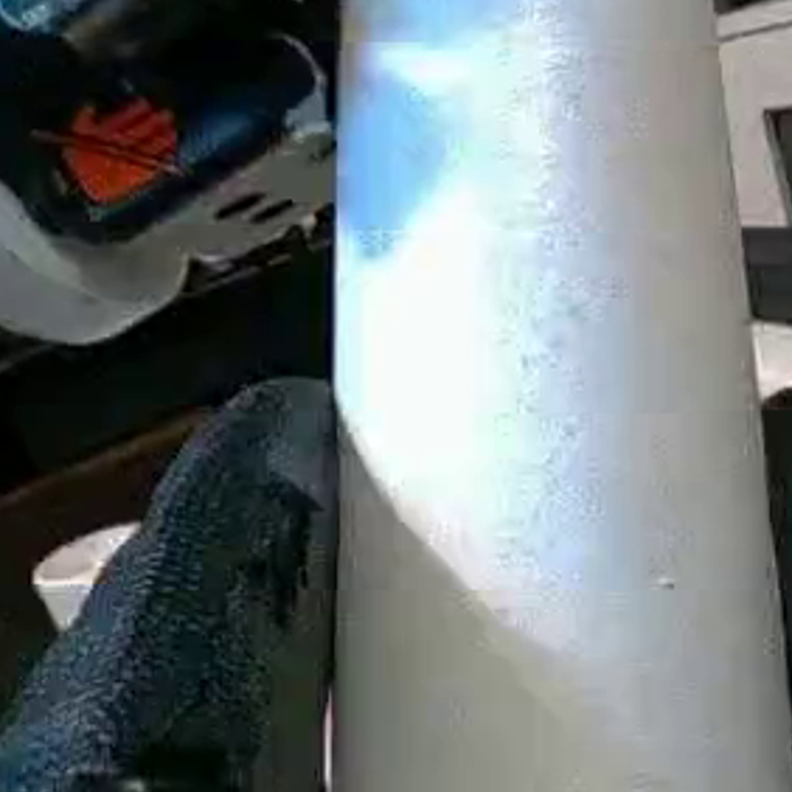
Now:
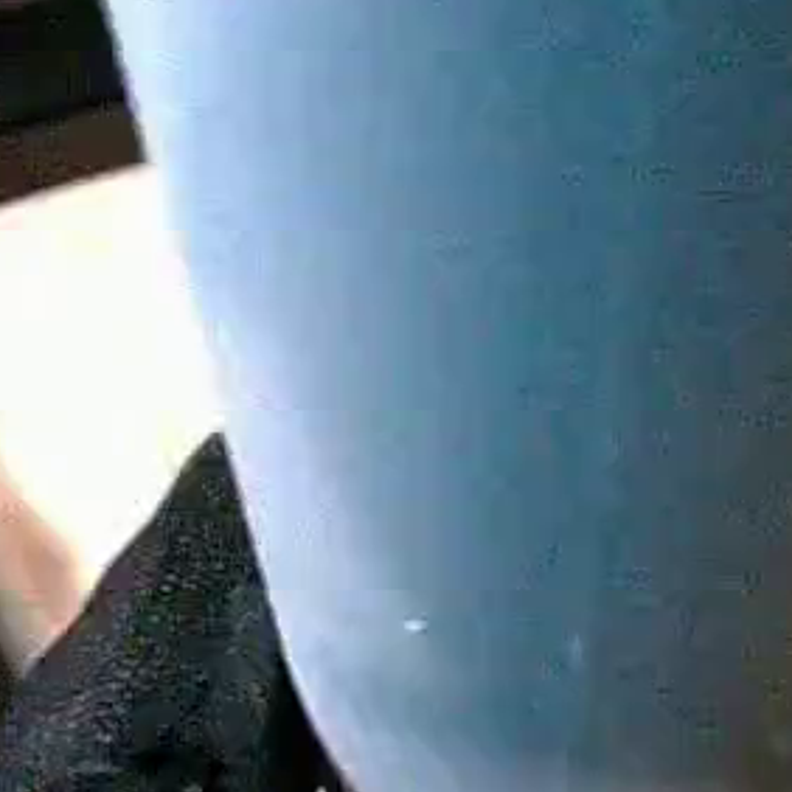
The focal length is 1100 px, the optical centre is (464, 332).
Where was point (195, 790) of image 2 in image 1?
on the gripper
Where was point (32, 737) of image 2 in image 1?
on the gripper
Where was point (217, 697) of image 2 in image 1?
on the gripper
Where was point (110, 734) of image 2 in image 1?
on the gripper
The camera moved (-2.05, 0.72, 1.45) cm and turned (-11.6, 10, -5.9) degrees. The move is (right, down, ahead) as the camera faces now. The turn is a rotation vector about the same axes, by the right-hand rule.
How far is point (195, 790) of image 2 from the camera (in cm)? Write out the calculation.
In image 1: it moves with the camera, so can't triangulate
Estimated depth ≈ 7.0 cm
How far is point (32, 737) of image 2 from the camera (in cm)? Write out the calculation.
In image 1: it moves with the camera, so can't triangulate
Estimated depth ≈ 7.1 cm
